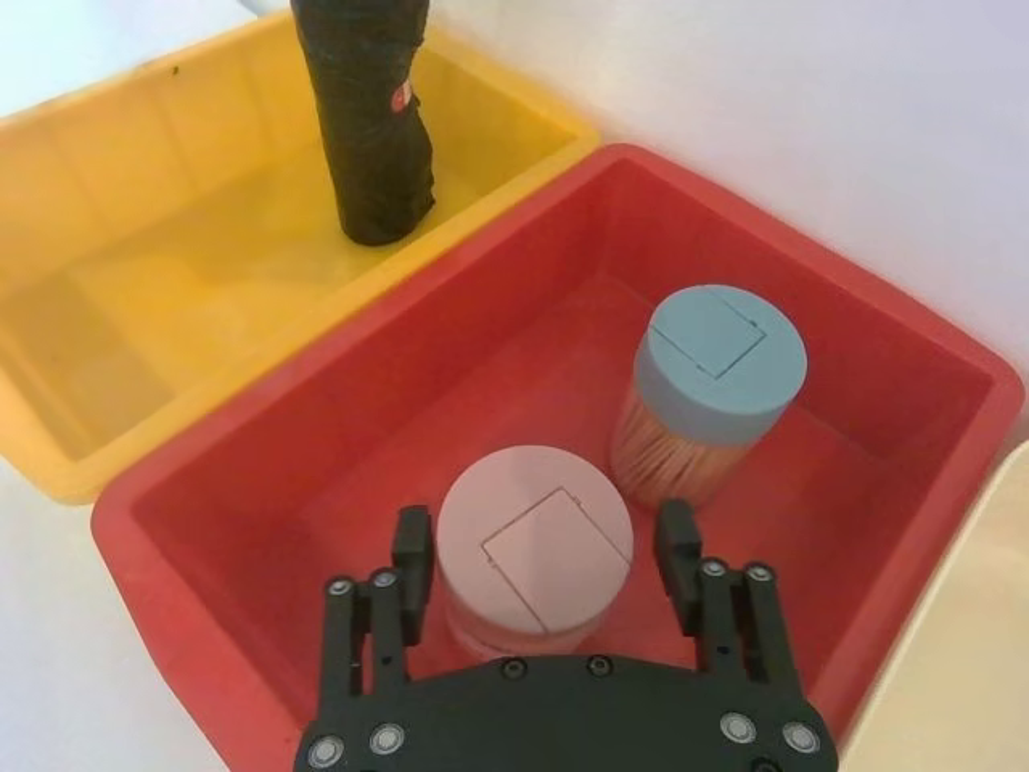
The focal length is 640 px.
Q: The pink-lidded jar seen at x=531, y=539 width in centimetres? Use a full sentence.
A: To fit around the pink-lidded jar seen at x=531, y=539, the fingers should spread 4.9 cm.
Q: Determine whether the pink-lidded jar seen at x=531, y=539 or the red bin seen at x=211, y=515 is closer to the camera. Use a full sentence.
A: Of the red bin seen at x=211, y=515 and the pink-lidded jar seen at x=531, y=539, the one nearer the lens is the pink-lidded jar.
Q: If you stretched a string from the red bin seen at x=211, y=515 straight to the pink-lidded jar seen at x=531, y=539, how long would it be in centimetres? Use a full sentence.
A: As the crow flies, the red bin seen at x=211, y=515 to the pink-lidded jar seen at x=531, y=539 is 10.8 cm.
